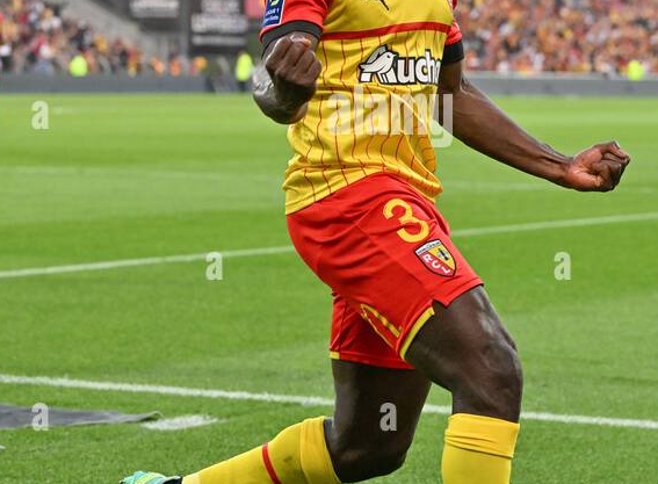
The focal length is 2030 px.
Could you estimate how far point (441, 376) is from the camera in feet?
16.0

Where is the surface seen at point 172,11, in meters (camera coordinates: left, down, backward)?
(5.11, -7.53, -66.21)

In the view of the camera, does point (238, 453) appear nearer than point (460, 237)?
Yes

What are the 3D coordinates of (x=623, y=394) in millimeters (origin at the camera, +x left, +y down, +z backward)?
(-1308, 675, -9010)

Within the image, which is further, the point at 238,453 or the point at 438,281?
the point at 238,453

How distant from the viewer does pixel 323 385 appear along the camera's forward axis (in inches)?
366

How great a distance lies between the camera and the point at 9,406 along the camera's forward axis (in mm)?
8510

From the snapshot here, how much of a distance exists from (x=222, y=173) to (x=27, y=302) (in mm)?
12508

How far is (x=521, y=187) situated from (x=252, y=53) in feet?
155

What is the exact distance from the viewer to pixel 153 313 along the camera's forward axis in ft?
38.6

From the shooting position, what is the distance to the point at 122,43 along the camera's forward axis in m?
66.5

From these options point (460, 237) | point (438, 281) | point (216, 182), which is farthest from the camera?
point (216, 182)

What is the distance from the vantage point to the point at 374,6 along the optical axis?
5.17 meters

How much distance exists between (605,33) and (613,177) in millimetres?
61989

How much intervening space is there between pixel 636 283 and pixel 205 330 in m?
3.61

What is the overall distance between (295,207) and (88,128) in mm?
31054

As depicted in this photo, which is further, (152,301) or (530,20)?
(530,20)

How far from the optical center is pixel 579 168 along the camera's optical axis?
5.28 m

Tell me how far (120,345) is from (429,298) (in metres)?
5.76

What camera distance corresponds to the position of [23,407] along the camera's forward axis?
27.9ft

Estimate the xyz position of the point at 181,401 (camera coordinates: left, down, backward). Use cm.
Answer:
(63, 68, -875)

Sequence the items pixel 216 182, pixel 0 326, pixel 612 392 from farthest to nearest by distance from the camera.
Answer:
pixel 216 182, pixel 0 326, pixel 612 392

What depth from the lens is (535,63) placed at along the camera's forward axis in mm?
66163
